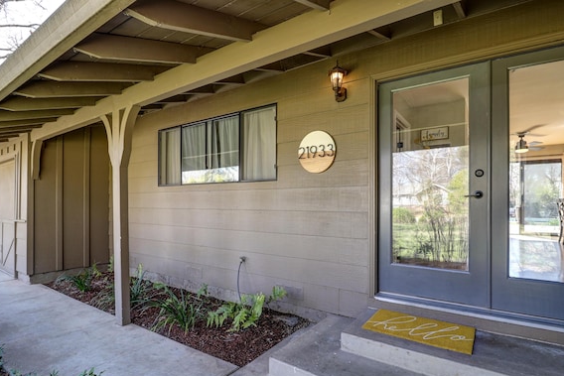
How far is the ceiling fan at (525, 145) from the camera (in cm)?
270.3
